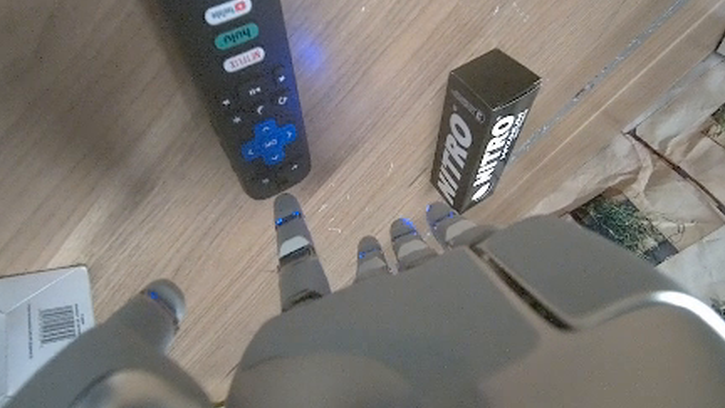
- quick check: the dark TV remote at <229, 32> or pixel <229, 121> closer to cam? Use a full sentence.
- Of pixel <229, 121> and the dark TV remote at <229, 32>, the one nearer the lens is the dark TV remote at <229, 32>.
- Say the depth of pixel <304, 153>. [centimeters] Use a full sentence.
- Pixel <304, 153> has a depth from the camera of 20.4cm.
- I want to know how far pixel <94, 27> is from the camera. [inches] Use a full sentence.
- Pixel <94, 27> is at a depth of 5.0in.
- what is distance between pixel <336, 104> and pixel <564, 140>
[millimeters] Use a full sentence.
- Pixel <336, 104> and pixel <564, 140> sit about 390mm from each other.
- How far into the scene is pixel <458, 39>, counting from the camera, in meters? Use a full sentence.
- The estimated depth of pixel <458, 39> from the camera is 0.236m.
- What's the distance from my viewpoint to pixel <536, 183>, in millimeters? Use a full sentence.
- The camera is separated from pixel <536, 183> by 561mm.
